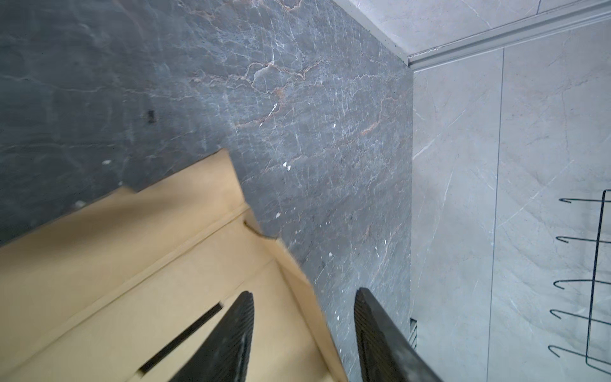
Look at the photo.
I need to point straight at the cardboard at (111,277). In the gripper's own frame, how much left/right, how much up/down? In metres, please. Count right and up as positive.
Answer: (-0.121, -0.022)
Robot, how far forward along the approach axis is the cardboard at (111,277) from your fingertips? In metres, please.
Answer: 0.031
